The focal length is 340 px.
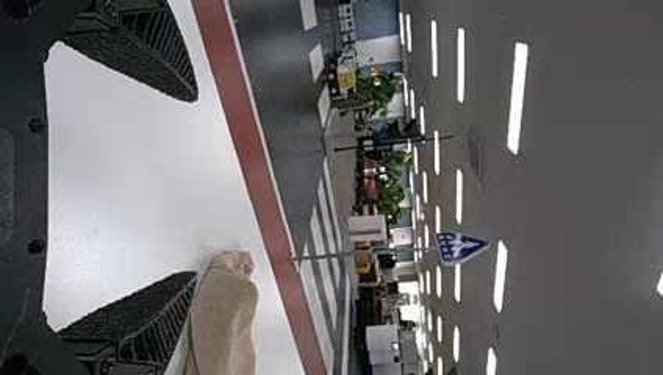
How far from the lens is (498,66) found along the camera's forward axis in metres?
4.37

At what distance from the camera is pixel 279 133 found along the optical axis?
379.9cm

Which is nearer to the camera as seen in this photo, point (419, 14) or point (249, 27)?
point (249, 27)

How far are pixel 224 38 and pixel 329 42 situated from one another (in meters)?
7.35

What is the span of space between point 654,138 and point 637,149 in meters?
0.16

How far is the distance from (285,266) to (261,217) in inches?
29.50

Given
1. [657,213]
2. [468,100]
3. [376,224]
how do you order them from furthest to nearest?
[376,224] > [468,100] > [657,213]

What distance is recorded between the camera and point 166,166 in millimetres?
376

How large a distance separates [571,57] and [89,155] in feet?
11.39

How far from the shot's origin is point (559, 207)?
126.87 inches

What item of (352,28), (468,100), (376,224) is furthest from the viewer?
(352,28)

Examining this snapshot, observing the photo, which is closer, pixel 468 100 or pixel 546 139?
pixel 546 139

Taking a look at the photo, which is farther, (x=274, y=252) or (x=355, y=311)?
(x=355, y=311)

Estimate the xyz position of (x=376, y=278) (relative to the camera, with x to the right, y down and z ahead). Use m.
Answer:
(1.187, 2.491, 9.071)

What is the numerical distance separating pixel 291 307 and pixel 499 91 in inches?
147.17

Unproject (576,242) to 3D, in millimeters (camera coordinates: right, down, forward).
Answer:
(2180, 509, 2991)

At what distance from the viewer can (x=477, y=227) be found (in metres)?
6.09

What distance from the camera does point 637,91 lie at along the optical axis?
2.14m

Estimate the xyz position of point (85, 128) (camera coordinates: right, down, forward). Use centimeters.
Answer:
(-21.2, -4.9, 28.9)

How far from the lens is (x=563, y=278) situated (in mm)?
3274

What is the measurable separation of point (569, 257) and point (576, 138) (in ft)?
3.68

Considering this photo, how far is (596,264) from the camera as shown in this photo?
2737mm

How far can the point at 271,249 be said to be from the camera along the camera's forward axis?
10.358 feet
